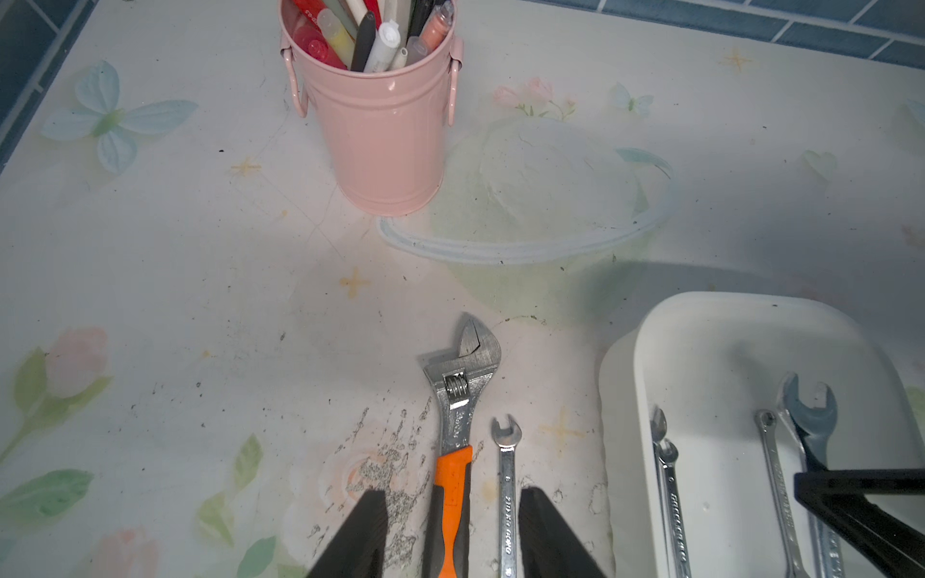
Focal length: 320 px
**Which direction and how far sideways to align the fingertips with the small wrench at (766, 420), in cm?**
Right: 23.9cm.

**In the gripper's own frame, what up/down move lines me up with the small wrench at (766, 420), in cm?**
Down: 9.3cm.

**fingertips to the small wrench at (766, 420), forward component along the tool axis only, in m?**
0.121m.

